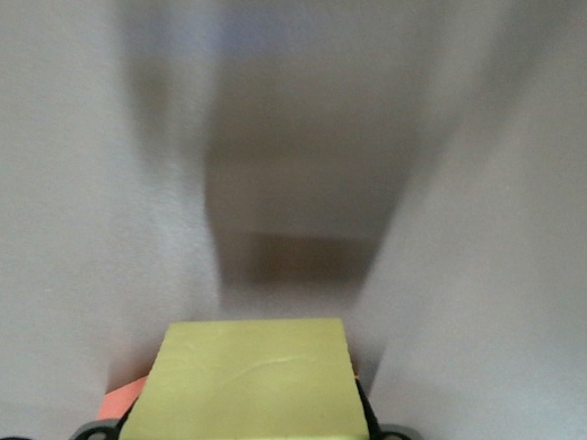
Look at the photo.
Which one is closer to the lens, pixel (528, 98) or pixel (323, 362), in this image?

pixel (323, 362)

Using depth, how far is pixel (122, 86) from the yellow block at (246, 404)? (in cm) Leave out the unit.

11.6

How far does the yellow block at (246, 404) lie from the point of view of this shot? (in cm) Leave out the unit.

11.8

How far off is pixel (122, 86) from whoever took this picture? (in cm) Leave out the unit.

15.6

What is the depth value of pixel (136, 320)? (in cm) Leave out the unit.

21.9

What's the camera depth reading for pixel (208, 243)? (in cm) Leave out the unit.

19.4

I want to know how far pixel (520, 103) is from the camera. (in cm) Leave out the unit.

16.2

